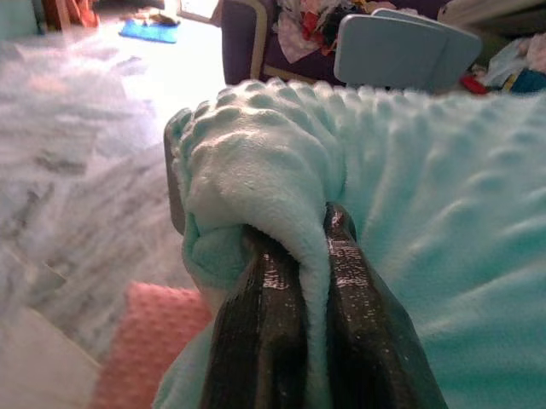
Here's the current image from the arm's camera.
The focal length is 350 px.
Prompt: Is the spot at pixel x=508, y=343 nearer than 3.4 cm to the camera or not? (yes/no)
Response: no

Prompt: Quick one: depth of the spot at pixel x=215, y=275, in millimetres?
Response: approx. 106 mm

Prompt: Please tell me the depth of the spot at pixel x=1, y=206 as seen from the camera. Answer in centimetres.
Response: approx. 108.7 cm

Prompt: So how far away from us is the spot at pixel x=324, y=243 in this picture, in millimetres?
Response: approx. 72 mm

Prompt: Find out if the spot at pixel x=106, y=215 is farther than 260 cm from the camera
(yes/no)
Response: no

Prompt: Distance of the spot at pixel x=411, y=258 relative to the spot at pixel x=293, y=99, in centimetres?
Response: approx. 8.0 cm

